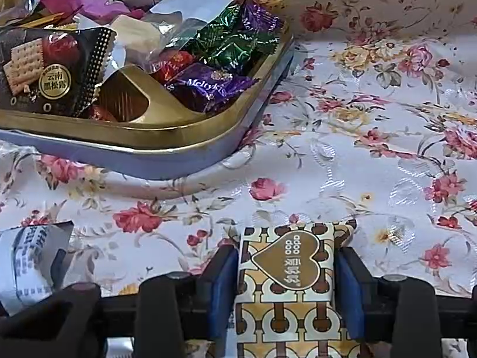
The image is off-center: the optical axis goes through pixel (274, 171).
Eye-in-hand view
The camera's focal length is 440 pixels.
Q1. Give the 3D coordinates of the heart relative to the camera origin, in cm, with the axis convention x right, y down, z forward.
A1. -0.2, 3.3, 13.1

